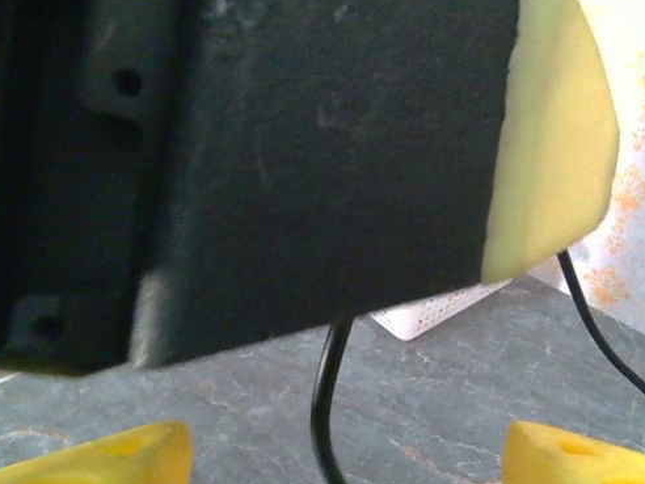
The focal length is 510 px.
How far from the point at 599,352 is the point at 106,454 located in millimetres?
584

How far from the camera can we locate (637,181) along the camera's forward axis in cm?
51.4

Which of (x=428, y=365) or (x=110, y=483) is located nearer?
(x=110, y=483)

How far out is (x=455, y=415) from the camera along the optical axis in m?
0.499

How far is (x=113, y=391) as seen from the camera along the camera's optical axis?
589mm

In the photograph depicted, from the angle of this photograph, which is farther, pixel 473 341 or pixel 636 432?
pixel 473 341

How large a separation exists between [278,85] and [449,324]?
0.604 metres

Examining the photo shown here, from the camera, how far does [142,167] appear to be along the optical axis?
51mm

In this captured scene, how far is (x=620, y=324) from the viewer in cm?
57.8

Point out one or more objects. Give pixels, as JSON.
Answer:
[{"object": "hanging black cable", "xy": [321, 447]}]

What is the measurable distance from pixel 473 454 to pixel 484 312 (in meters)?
0.209

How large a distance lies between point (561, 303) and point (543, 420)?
193mm

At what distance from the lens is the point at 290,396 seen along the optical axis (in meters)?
0.549

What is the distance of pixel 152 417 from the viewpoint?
0.548 m

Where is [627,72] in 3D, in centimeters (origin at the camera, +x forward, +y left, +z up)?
(48.8, -29.9, 16.6)

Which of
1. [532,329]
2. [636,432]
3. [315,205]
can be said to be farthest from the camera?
[532,329]

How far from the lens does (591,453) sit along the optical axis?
7.4 cm

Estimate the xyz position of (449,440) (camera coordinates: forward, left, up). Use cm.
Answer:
(47.6, -12.0, -18.8)
